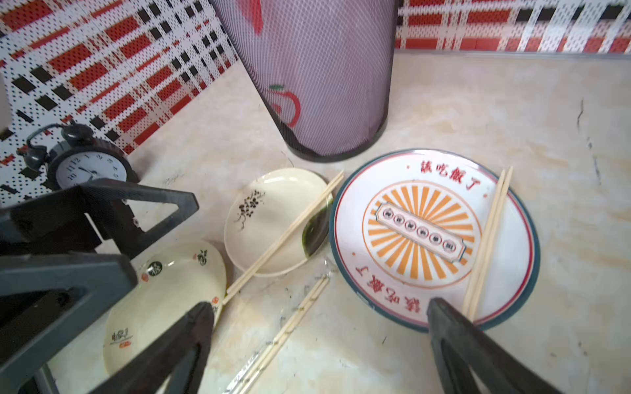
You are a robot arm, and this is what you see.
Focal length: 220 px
Looking through the camera, pixel (365, 308) is about 22.8 cm away.
Measured from the camera, the closer of pixel (445, 331) and pixel (416, 167) is pixel (445, 331).
Of the two, pixel (343, 103) and pixel (341, 294), the one nearest the camera is pixel (341, 294).
Along the camera's viewing axis, pixel (358, 183) is 29.8 cm out.
distance from pixel (416, 167) to pixel (445, 331) is roughly 24.1 cm
